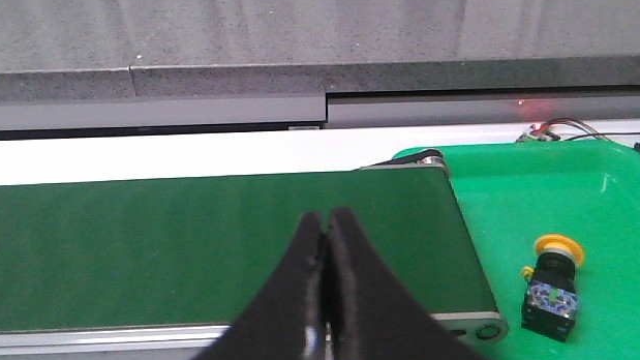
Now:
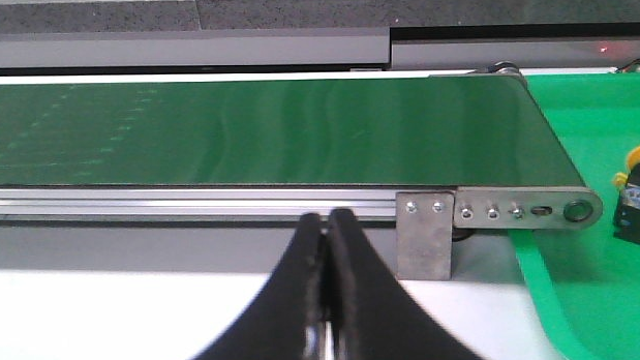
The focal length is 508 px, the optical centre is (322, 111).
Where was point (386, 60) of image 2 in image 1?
[323, 118]
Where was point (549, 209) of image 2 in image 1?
[463, 331]
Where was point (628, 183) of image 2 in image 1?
[533, 279]
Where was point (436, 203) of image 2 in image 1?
hidden
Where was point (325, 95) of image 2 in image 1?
[263, 196]
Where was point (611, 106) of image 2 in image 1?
[524, 173]
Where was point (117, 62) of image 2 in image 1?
[49, 126]
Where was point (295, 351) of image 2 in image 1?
on the gripper
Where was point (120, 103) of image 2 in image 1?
[57, 213]
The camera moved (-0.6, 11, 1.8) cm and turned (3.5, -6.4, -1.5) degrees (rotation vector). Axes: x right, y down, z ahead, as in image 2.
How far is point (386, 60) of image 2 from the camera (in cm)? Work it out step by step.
Match in image 1: (323, 118)
Lens distortion: small
Corrected for the turn = (323, 118) rotated by (-3.5, 6.4, 1.5) degrees = (379, 150)
Disparity in y = 150 - 60 = 90 px
Pixels from centre = 150 - 111 = 39 px
Depth = (focal length · move down - pixels from centre · move ahead) / disparity = (508 · 11 - 39 · 1.8) / 90 = (5588 - 70.2) / 90 = 5517.8 / 90 = 61.3 cm
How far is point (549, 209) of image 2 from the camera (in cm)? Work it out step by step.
Match in image 1: (463, 331)
Lens distortion: small
Corrected for the turn = (463, 331) rotated by (-3.5, 6.4, 1.5) degrees = (525, 383)
Disparity in y = 383 - 209 = 174 px
Pixels from centre = 383 - 111 = 272 px
Depth = (focal length · move down - pixels from centre · move ahead) / disparity = (508 · 11 - 272 · 1.8) / 174 = (5588 - 489.6) / 174 = 5098.4 / 174 = 29.3 cm
